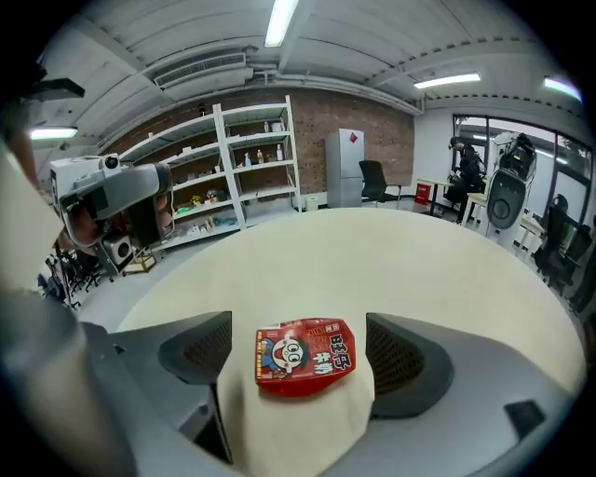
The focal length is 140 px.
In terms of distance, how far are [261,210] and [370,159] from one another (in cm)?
291.2

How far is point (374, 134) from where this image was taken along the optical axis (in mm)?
2690

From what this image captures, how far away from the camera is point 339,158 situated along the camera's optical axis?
227.9 centimetres

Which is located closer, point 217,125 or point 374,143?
point 217,125

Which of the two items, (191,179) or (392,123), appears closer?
(191,179)

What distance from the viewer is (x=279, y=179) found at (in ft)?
8.87

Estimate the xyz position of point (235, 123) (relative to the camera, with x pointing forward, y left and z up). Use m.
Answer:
(1.886, 1.061, 2.041)

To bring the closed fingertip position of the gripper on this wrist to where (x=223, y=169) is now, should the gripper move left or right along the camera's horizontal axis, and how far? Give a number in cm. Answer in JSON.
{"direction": "left", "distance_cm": 116.7}

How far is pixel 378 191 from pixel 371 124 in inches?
82.94

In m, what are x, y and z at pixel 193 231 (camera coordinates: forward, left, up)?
(2.236, 1.891, 0.196)

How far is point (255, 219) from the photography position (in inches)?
100.06

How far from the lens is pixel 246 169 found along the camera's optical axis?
73.87 inches

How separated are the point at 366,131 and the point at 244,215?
3338mm

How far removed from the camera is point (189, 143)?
6.092 ft

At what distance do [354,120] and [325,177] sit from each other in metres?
1.51

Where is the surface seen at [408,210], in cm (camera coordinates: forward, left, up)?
(279.1, -263.1, 76.1)

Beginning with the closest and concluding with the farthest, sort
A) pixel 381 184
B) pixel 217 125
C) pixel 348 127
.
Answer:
1. pixel 217 125
2. pixel 381 184
3. pixel 348 127

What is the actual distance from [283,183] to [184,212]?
6.288 feet

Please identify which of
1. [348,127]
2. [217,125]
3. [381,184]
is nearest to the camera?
[217,125]

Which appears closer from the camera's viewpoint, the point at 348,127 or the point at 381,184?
the point at 381,184

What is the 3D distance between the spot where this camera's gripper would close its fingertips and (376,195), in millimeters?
2498

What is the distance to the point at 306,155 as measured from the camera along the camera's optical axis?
2608 mm

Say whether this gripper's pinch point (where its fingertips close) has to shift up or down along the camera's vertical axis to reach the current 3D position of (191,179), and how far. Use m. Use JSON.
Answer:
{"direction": "up", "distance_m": 1.023}

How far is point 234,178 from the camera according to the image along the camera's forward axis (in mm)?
1924

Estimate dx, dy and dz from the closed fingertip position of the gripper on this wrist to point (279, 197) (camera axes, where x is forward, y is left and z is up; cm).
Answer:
(285.0, 36.4, 100.9)

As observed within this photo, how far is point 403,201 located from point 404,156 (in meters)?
1.37

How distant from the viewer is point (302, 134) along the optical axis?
2386 millimetres
